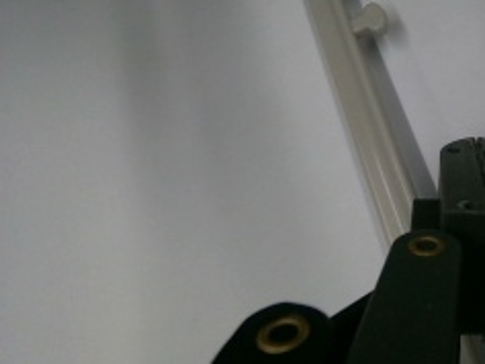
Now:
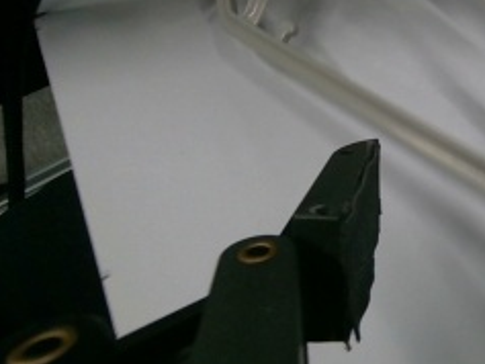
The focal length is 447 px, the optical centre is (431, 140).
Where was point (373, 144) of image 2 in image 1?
on the gripper
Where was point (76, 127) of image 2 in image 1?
out of view
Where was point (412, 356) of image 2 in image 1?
out of view
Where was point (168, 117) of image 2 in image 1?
out of view
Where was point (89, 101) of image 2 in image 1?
out of view
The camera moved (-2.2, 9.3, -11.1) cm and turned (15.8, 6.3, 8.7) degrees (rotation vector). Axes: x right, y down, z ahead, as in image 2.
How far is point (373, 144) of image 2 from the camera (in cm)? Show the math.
In image 1: it moves with the camera, so can't triangulate
Depth by eye ≈ 9.9 cm
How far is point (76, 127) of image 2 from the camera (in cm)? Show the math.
In image 1: out of view, so can't triangulate
Depth by eye ≈ 22.1 cm
